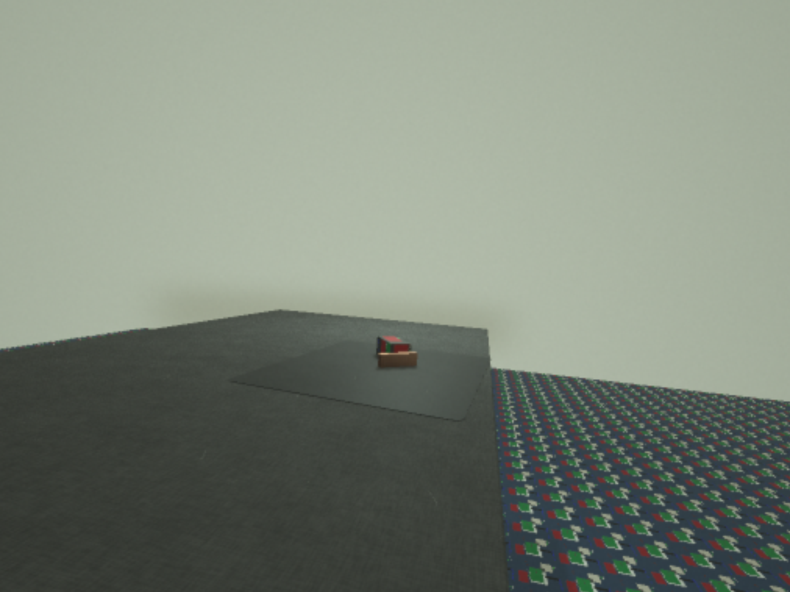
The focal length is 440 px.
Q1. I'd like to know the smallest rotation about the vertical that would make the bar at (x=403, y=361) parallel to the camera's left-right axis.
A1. about 32 degrees

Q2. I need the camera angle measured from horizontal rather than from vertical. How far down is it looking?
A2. about 3 degrees

